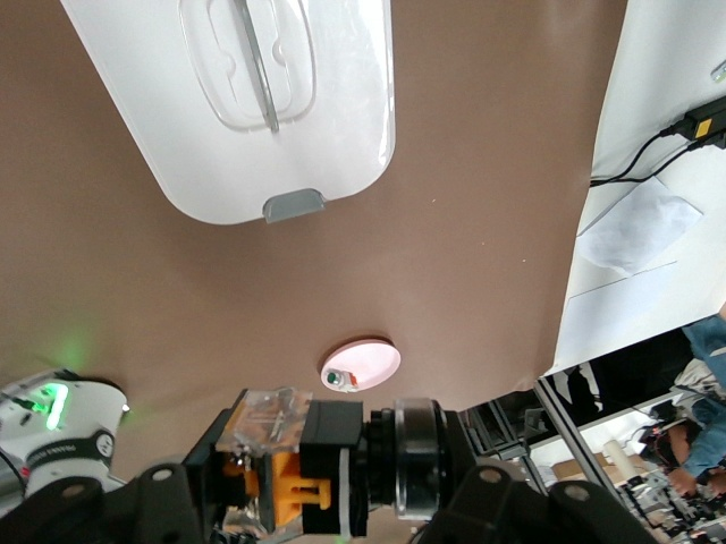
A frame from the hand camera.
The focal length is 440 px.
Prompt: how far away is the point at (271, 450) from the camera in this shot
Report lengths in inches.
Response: roughly 4.7 inches

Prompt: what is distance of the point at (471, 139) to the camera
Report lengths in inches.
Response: roughly 25.9 inches

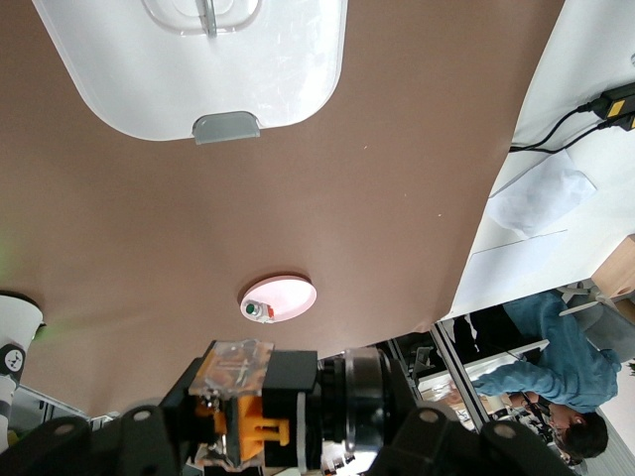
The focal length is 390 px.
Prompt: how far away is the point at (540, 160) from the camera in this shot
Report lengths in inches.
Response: roughly 31.6 inches

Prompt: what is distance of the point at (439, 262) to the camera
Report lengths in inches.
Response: roughly 39.9 inches

